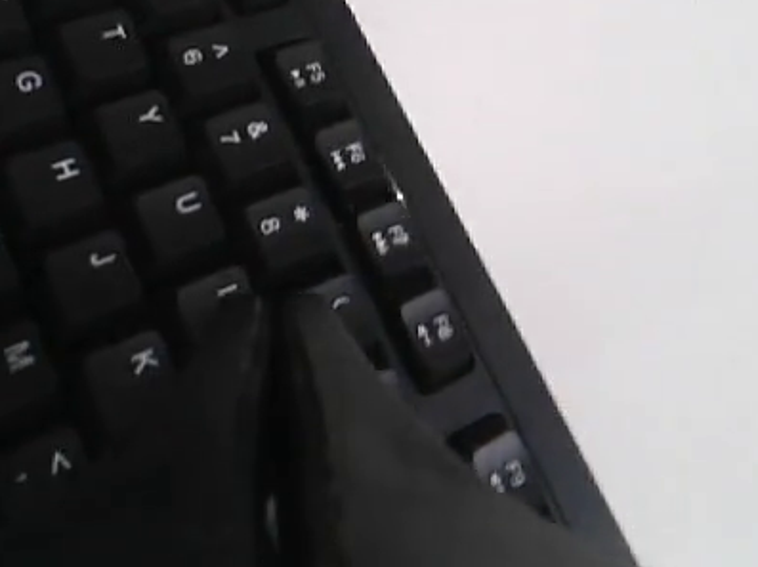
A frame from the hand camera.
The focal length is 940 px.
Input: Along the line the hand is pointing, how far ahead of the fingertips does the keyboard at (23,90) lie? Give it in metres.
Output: 0.070
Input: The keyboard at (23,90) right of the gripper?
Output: No
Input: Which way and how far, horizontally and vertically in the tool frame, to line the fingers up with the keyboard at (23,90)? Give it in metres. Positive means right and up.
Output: -0.046, 0.022
